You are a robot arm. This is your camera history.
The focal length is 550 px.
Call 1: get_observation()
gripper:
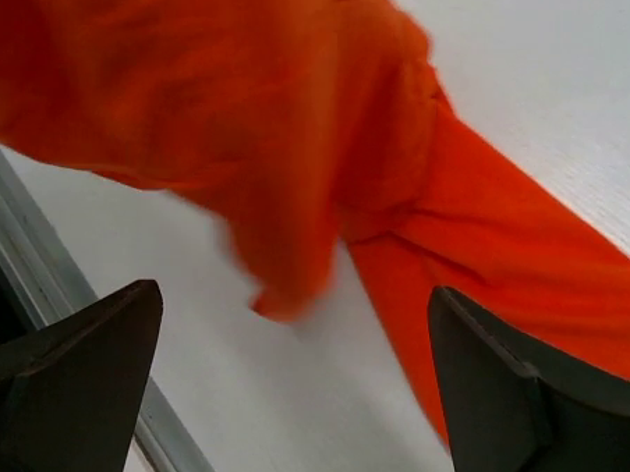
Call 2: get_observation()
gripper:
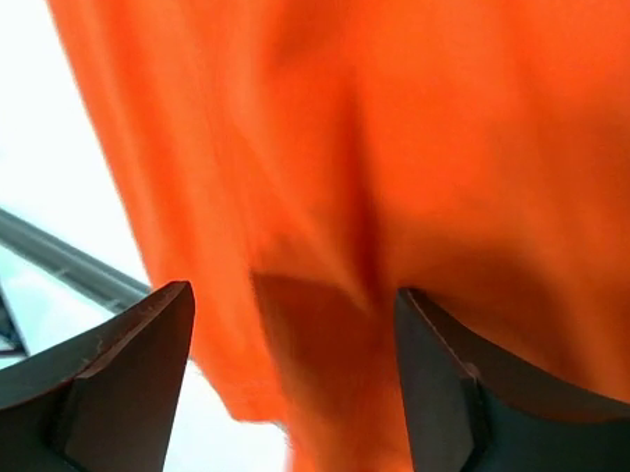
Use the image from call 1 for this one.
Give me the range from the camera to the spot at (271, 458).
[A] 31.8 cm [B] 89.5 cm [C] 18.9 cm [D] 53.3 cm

[A]

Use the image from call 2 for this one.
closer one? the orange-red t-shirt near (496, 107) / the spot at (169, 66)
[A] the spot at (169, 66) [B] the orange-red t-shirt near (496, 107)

[B]

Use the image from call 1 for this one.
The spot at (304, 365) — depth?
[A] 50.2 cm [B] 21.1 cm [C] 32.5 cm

[C]

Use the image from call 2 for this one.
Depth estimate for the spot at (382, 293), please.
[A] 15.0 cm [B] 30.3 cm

[A]

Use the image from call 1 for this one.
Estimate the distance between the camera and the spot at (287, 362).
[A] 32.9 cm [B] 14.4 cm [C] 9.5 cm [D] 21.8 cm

[A]

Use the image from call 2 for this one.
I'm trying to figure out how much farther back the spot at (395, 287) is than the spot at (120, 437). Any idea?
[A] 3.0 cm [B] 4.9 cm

[B]

